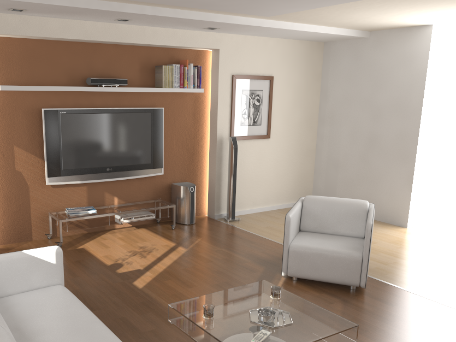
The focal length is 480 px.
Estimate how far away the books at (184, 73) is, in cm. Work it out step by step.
Opposite edges: (184, 60), (184, 87)
Actual span ≈ 36.3 cm
Apparent span = 87 - 60 = 27 px
Depth = focal length * actual span / apparent span = 480 * 36.3 / 27 = 645.3 cm
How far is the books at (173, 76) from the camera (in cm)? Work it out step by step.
Opposite edges: (173, 64), (172, 87)
Actual span ≈ 30.5 cm
Apparent span = sqrt((173 - 172)^2 + (87 - 64)^2) = 23 px
Depth = focal length * actual span / apparent span = 480 * 30.5 / 23 = 636.5 cm
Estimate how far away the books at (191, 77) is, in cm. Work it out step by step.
Opposite edges: (191, 63), (190, 88)
Actual span ≈ 33.1 cm
Apparent span = sqrt((191 - 190)^2 + (88 - 63)^2) = 25 px
Depth = focal length * actual span / apparent span = 480 * 33.1 / 25 = 635.5 cm
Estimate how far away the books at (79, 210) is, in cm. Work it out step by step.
Opposite edges: (65, 211), (96, 210)
Actual span ≈ 37.4 cm
Apparent span = sqrt((96 - 65)^2 + (211 - 210)^2) = 31 px
Depth = focal length * actual span / apparent span = 480 * 37.4 / 31 = 579.1 cm
